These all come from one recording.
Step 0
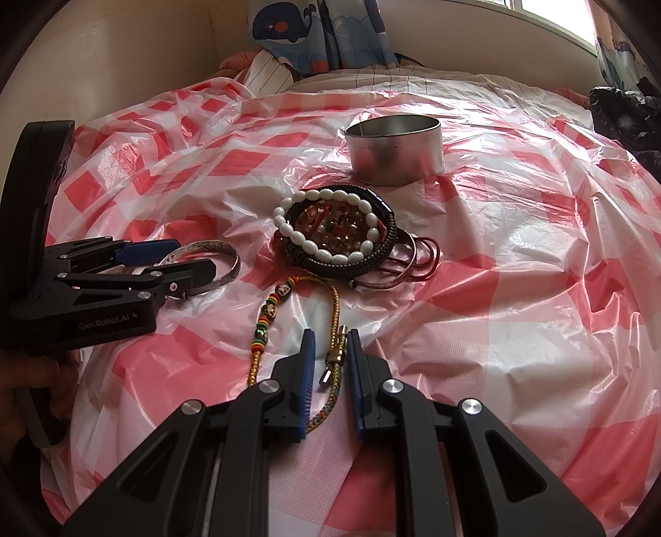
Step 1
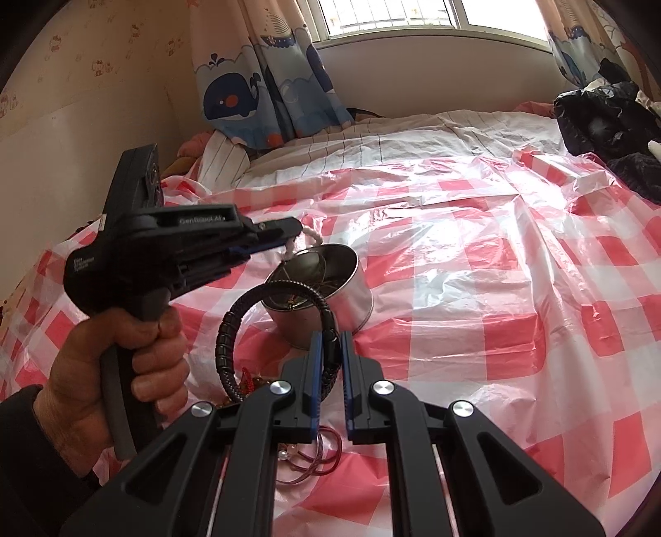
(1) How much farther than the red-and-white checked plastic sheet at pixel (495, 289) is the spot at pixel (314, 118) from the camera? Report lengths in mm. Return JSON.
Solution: {"value_mm": 617}
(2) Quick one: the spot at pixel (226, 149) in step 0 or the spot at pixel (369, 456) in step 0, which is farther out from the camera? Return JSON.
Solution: {"value": "spot at pixel (226, 149) in step 0"}
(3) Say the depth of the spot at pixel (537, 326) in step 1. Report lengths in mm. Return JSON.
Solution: {"value_mm": 144}
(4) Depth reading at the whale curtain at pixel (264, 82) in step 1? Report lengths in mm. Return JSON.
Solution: {"value_mm": 681}
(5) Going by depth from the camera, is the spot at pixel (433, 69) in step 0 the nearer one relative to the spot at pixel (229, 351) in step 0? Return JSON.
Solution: {"value": false}
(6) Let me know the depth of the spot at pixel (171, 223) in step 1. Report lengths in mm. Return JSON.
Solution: {"value_mm": 104}
